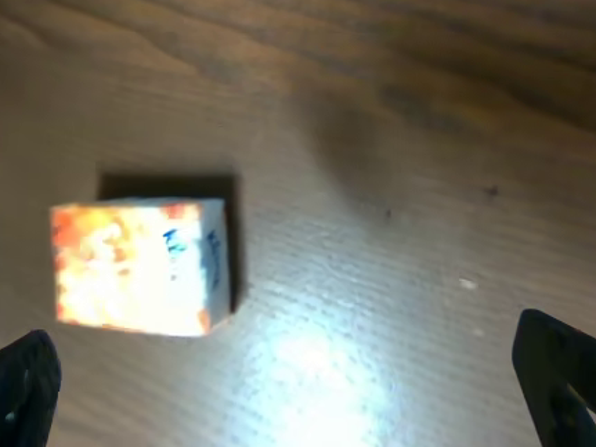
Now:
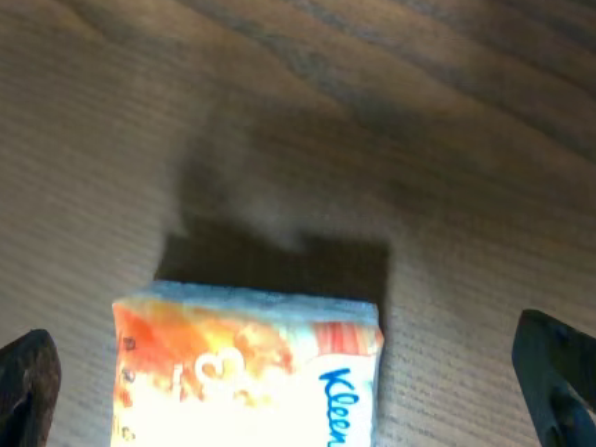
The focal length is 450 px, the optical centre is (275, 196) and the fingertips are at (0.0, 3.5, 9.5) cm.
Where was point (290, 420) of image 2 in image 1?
[148, 265]
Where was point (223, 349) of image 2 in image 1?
[109, 225]
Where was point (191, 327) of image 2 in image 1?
[92, 214]
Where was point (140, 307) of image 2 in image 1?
[65, 208]
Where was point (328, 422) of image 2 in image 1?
[170, 264]
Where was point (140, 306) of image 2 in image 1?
[65, 207]
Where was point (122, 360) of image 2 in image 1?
[53, 240]
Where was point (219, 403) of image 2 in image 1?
[107, 258]
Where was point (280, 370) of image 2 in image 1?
[139, 234]
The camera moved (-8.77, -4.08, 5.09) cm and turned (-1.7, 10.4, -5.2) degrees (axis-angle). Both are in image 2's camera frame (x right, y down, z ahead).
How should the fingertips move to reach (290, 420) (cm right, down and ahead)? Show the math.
Match in image 1: (148, 265)
Lens distortion: small
Without the rotation = (148, 265) rotated by (1.7, -10.4, 5.2) degrees = (49, 239)
Shift in x = 49 - 290 = -241 px
Pixels from centre = 49 - 275 = -226 px
Depth = (focal length * move right - pixels from centre * move ahead) / shift = (450 * (-8.77) - (-226) * 5.09) / (-241) = (-3946.5 - (-1150.34)) / (-241) = -2796.16 / (-241) = 11.6 cm
Right of the camera = (x - centre x) * depth / focal length = (290 - 275) * 11.6 / 450 = 0.4 cm
Down from the camera = (y - centre y) * depth / focal length = (420 - 196) * 11.6 / 450 = 5.8 cm
From the fingertips = (right, down, depth) - fingertips = (0.4, 5.8, 11.6) - (0.0, 3.5, 9.5) = (0.4, 2.3, 2.1) cm
Between the fingers? no
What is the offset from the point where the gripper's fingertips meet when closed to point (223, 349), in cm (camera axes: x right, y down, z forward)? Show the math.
Match in image 1: (109, 225)
Lens distortion: small
Without the rotation = (109, 225) rotated by (1.7, -10.4, 5.2) degrees = (7, 193)
Shift in x = 7 - 223 = -216 px
Pixels from centre = 7 - 275 = -268 px
Depth = (focal length * move right - pixels from centre * move ahead) / shift = (450 * (-8.77) - (-268) * 5.09) / (-216) = (-3946.5 - (-1364.12)) / (-216) = -2582.38 / (-216) = 12.0 cm
Right of the camera = (x - centre x) * depth / focal length = (223 - 275) * 12.0 / 450 = -1.4 cm
Down from the camera = (y - centre y) * depth / focal length = (349 - 196) * 12.0 / 450 = 4.1 cm
From the fingertips = (right, down, depth) - fingertips = (-1.4, 4.1, 12.0) - (0.0, 3.5, 9.5) = (-1.4, 0.6, 2.5) cm
Between the fingers? no
